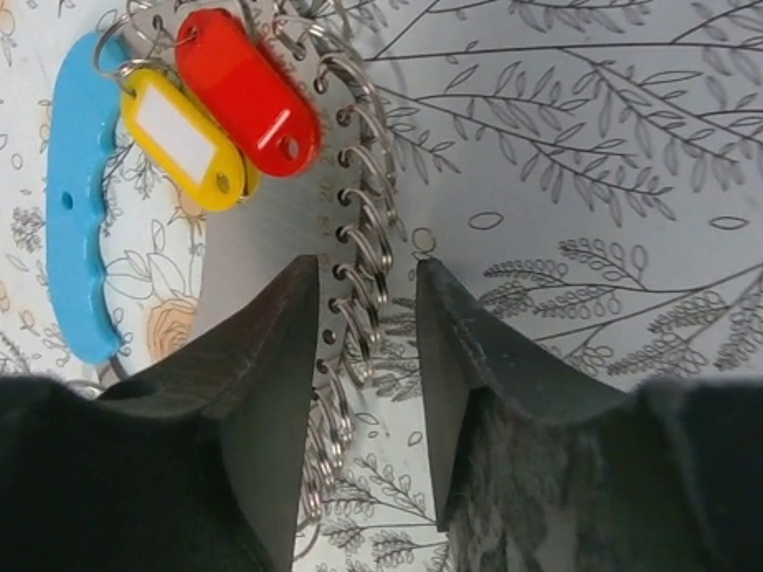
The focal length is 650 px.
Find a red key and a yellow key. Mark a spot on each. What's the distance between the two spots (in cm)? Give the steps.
Red key: pixel (233, 78), depth ≈ 15.9 cm
Yellow key: pixel (170, 128), depth ≈ 17.5 cm
Offset across the image ≈ 2.3 cm
Depth offset = 17.5 − 15.9 = 1.6 cm
Total distance = √(offset across the image² + depth offset²) = √(2.3² + 1.6²) = 2.8 cm
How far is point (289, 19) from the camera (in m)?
0.15
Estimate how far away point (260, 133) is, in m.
0.16
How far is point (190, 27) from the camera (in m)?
0.16
